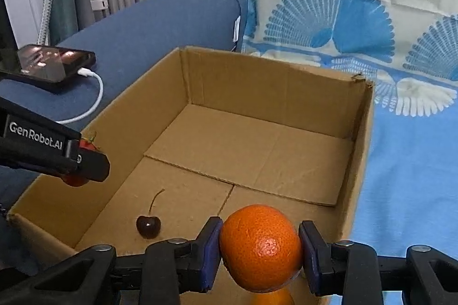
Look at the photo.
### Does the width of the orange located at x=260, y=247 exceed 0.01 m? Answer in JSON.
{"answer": true}

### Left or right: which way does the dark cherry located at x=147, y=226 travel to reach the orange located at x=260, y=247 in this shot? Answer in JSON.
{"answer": "right"}

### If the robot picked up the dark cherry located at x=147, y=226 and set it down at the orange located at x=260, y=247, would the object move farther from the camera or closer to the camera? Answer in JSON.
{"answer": "closer"}

